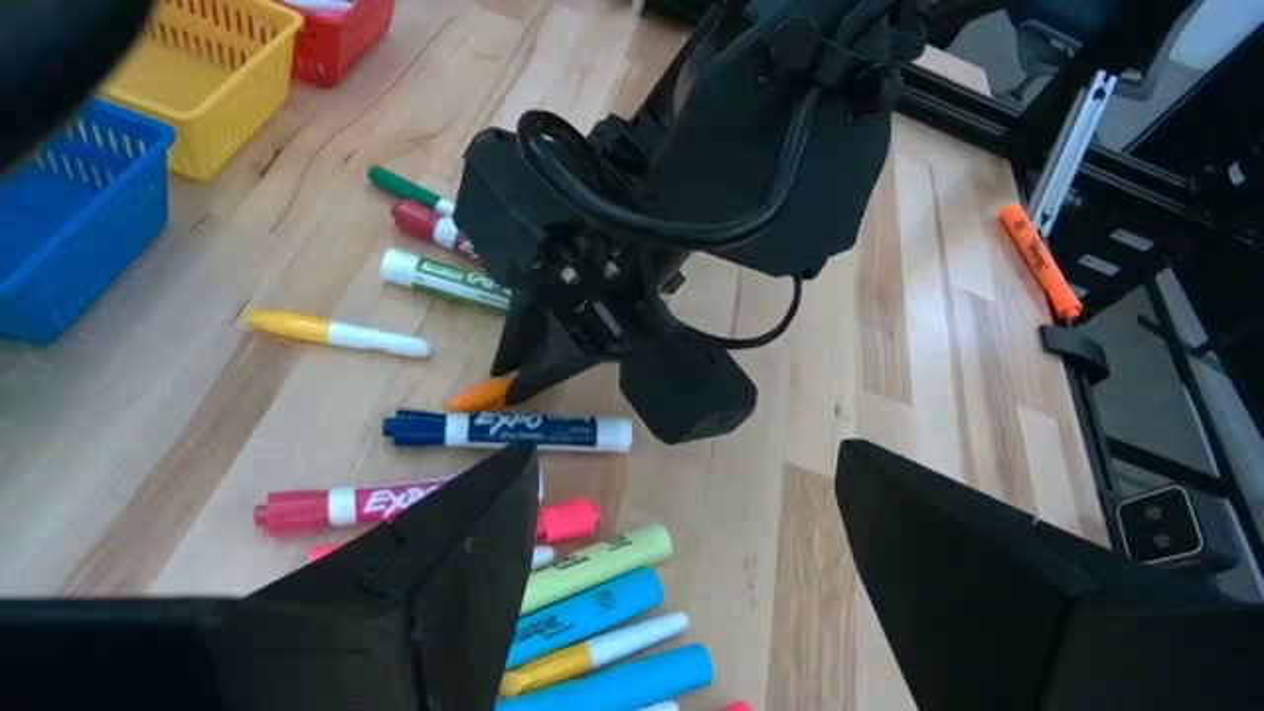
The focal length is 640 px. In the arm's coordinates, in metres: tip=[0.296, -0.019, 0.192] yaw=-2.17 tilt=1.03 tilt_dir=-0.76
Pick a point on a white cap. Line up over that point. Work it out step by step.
White cap: at (401, 259)
Spot straight below the gripper: (543, 694)
Offset right in the image ≈ -0.099 m
Offset up in the image ≈ 0.207 m
Image right, in the arm's axes = (cos(yaw), sin(yaw)) = (cos(-2.17), sin(-2.17)) = (-0.564, -0.826)
Image up, in the arm's axes = (-sin(yaw), cos(yaw)) = (0.826, -0.564)
Move = offset right × image right + offset up × image up = -0.099 × (-0.564, -0.826) + 0.207 × (0.826, -0.564) = (0.227, -0.035) m
New position = tip + move = (0.296, -0.019) + (0.227, -0.035) = (0.523, -0.054) m
Length of the move = √(0.227² + (-0.035)²) = 0.230 m
Already lined up (within 0.02 m)? 0.230 ≥ 0.02, so no
